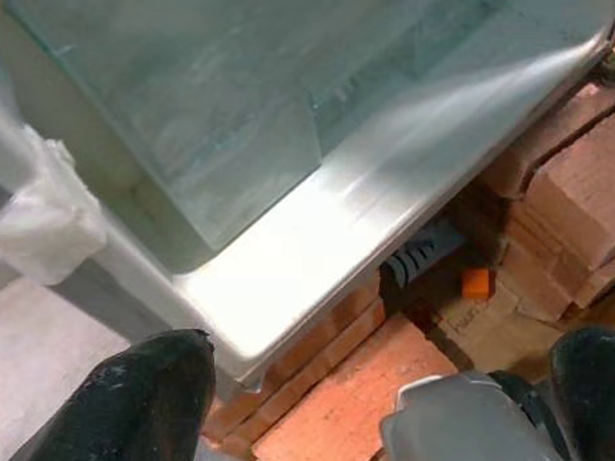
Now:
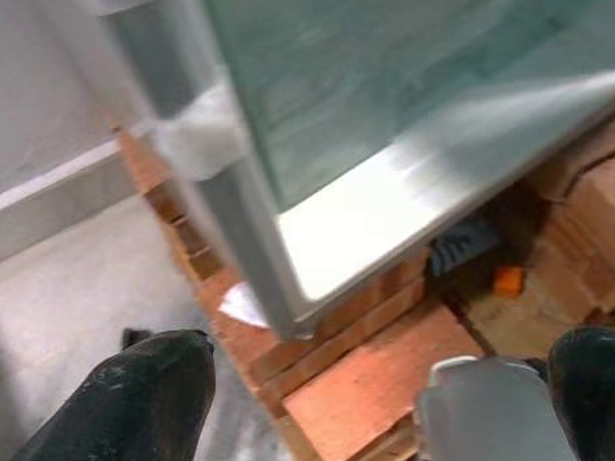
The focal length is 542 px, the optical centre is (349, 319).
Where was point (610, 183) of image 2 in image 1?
[567, 175]
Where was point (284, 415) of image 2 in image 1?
[256, 460]
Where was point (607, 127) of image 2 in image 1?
[556, 113]
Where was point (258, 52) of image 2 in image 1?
[134, 98]
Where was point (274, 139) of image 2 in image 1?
[181, 186]
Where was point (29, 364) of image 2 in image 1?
out of view
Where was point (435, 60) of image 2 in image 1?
[355, 69]
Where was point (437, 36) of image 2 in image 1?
[351, 43]
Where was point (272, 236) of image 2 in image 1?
[176, 310]
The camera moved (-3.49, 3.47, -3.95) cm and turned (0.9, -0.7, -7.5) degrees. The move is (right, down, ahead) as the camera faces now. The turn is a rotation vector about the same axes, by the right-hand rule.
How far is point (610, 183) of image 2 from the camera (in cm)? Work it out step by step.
In image 1: (567, 175)
Lens distortion: small
Without the rotation = (567, 175) rotated by (-0.9, 0.7, 7.5) degrees = (590, 213)
Parallax in y = 213 - 183 = 30 px
Pixels from centre = 213 - 319 = -106 px
Depth = (focal length × move down - pixels from centre × move ahead) / parallax = (542 × 3.47 - (-106) × (-3.95)) / 30 = (1880.74 - 418.7) / 30 = 1462.04 / 30 = 48.7 cm
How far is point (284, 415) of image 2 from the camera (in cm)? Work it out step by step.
In image 1: (256, 460)
Lens distortion: small
Without the rotation = (256, 460) rotated by (-0.9, 0.7, 7.5) degrees = (244, 456)
Parallax in y = 456 - 415 = 41 px
Pixels from centre = 456 - 319 = 137 px
Depth = (focal length × move down - pixels from centre × move ahead) / parallax = (542 × 3.47 - 137 × (-3.95)) / 41 = (1880.74 - (-541.15)) / 41 = 2421.89 / 41 = 59.1 cm
